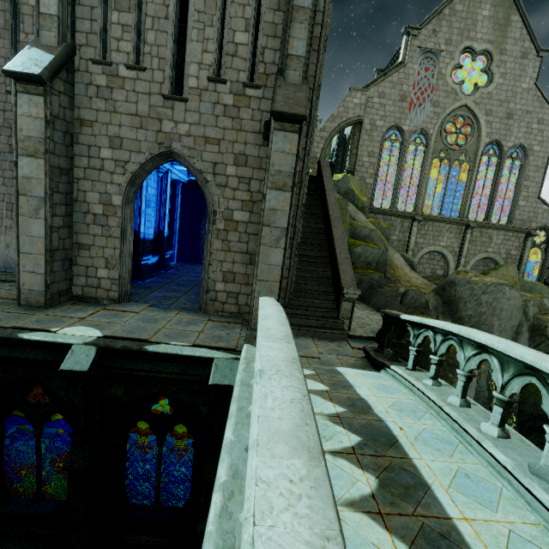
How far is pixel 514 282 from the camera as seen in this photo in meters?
22.9

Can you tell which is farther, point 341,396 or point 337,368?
point 337,368

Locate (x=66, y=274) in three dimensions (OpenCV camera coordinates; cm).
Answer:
(-649, 1, 856)

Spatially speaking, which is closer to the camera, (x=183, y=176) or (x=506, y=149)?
(x=183, y=176)

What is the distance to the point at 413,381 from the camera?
5.00 meters

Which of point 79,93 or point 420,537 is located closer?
point 420,537

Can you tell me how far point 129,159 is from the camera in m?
8.34

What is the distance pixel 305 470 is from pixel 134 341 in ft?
21.1

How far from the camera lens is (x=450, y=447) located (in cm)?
367

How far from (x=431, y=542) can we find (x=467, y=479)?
3.73ft

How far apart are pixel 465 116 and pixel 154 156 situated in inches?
1050

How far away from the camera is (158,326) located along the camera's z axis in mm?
7688

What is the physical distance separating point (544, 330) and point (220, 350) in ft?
40.8

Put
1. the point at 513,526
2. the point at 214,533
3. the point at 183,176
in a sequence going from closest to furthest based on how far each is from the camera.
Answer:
1. the point at 214,533
2. the point at 513,526
3. the point at 183,176

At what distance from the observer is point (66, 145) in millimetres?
7941

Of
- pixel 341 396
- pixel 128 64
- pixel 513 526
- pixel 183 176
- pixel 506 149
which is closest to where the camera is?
pixel 513 526

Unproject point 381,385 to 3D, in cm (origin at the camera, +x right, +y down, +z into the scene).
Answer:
(209, 217, 537)

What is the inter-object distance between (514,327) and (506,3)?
92.6 ft

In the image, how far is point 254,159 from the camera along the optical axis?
848 cm

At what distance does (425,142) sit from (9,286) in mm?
28793

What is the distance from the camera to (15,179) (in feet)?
24.0

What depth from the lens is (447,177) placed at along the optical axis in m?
24.1

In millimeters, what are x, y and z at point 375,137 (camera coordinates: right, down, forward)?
(8520, -11565, 23203)
